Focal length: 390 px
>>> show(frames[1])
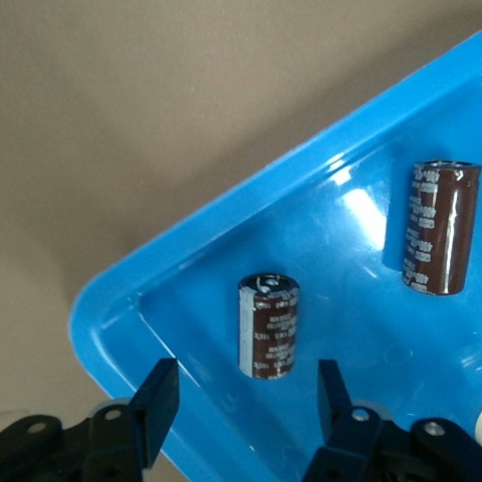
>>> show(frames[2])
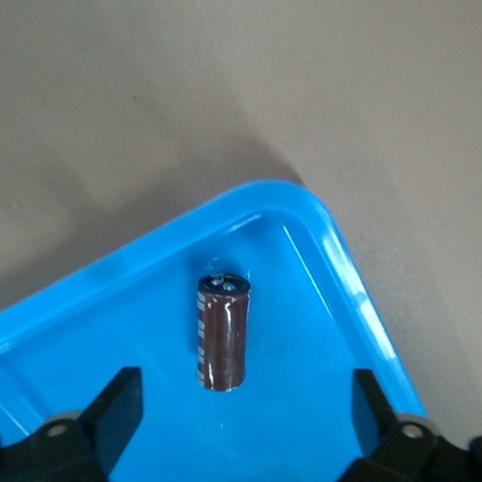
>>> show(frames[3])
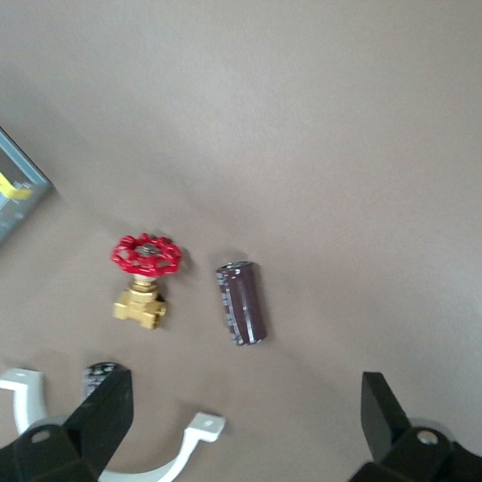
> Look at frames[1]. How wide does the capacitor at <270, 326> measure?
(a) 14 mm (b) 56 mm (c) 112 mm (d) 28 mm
d
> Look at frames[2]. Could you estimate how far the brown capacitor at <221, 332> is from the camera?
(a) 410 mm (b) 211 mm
b
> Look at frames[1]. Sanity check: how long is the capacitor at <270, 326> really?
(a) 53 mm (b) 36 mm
a
